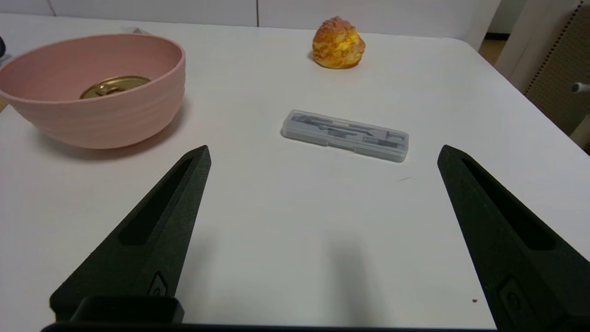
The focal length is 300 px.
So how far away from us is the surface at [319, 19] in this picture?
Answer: ~56.6cm.
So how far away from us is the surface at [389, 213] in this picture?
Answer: ~24.4cm.
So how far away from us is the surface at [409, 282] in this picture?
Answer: ~20.0cm.
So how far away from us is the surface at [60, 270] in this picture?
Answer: ~19.8cm.
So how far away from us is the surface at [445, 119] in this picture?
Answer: ~35.5cm.
